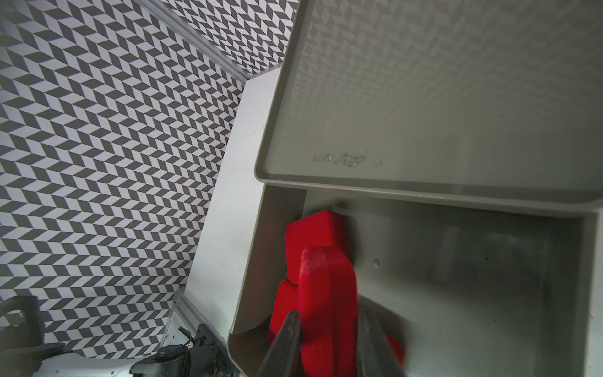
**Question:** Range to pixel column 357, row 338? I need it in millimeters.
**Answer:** around 78 mm

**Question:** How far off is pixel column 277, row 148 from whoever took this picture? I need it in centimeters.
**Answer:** around 17.6 cm

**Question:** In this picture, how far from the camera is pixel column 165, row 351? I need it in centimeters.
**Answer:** around 41.9 cm

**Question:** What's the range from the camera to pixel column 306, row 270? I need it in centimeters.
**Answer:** around 9.1 cm

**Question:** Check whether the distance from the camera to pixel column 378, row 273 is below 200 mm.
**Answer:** yep

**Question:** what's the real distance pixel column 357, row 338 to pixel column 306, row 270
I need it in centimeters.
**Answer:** around 3.0 cm

